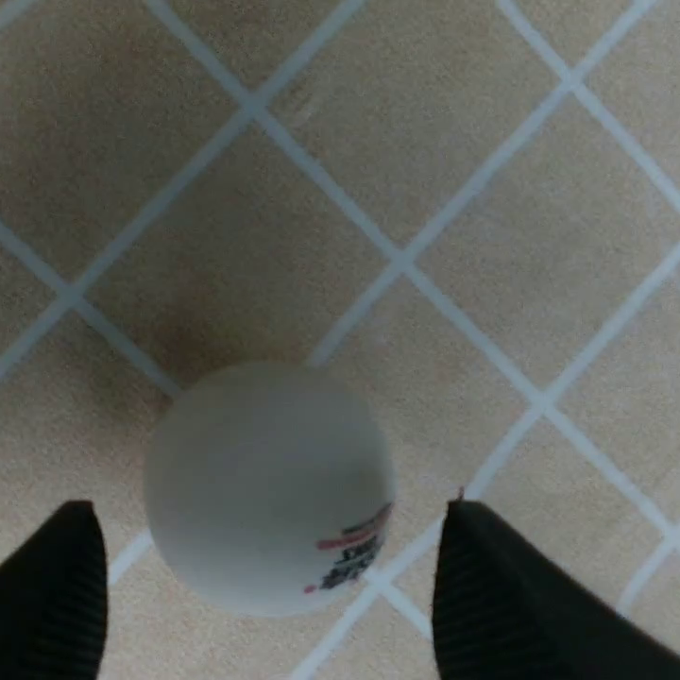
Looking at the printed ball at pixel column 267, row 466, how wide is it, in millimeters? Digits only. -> 38
